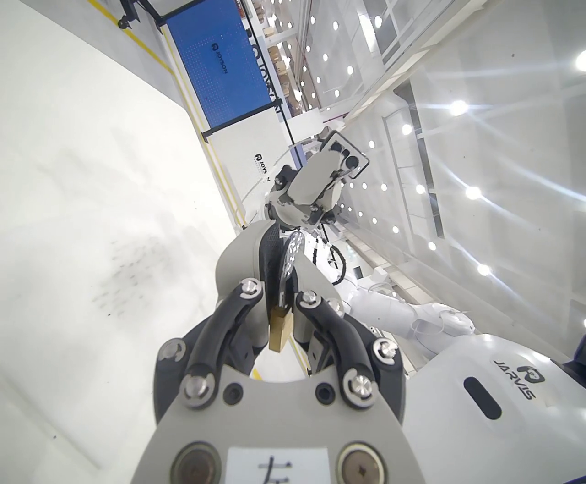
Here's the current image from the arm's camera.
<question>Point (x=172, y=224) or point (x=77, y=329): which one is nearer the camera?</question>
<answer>That would be point (x=77, y=329).</answer>
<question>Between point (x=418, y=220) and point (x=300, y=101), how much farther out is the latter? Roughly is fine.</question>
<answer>Looks like 1.3 m.</answer>
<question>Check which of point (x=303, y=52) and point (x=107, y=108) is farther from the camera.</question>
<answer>Farther: point (x=303, y=52)</answer>
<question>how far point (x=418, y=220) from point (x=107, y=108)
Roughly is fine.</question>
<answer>About 6.1 m, straight-line.</answer>
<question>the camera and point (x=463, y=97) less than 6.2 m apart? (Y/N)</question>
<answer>Y</answer>
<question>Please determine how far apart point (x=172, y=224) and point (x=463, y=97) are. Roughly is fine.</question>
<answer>Straight line: 5.0 m.</answer>
